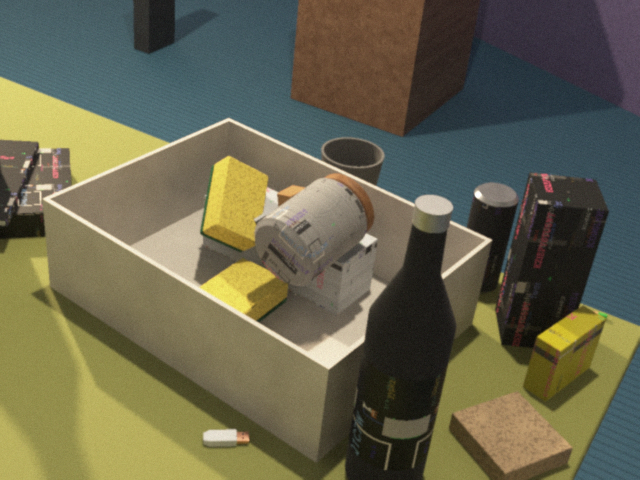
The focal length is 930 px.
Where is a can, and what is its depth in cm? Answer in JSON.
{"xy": [493, 225], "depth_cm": 109.3}
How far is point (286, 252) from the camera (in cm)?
98.6
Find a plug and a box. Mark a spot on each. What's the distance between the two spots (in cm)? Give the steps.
Plug: at (225, 438), depth ~ 89.9 cm
Box: at (563, 352), depth ~ 96.6 cm
Gap in the image plane ~ 35.4 cm
Depth gap = 96.6 - 89.9 = 6.7 cm
Distance = sqrt(gap in the image plane**2 + depth gap**2) = sqrt(35.4**2 + 6.7**2) = 36.0 cm
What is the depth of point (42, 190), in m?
1.191
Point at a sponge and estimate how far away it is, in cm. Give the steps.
Pixel: (233, 204)
Edges: (227, 246), (242, 163)
Size in the image = sqrt((242 - 227)**2 + (246 - 163)**2) = 84 px
True size ~ 10.2 cm
Distance from the camera = focal length * true size / size in the image = 930 * 10.2 / 84 = 112.9 cm
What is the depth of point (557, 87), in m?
3.955
